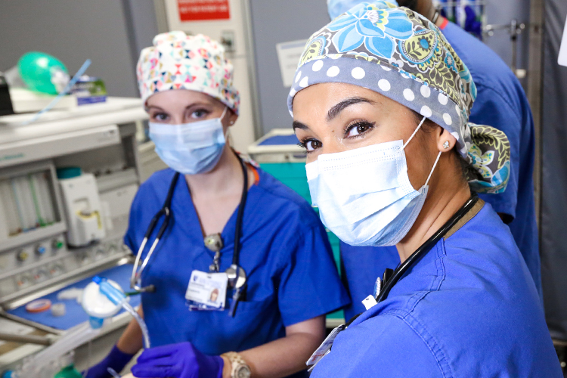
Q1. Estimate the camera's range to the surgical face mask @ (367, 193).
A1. 83.5 cm

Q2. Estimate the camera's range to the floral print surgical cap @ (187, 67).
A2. 117.5 cm

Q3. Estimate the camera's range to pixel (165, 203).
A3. 123.3 cm

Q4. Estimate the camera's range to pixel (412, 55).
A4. 80.2 cm

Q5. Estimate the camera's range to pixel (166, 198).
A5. 124.8 cm

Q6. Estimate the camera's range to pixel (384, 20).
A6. 81.0 cm

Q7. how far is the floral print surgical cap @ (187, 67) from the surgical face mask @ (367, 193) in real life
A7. 49.2 cm

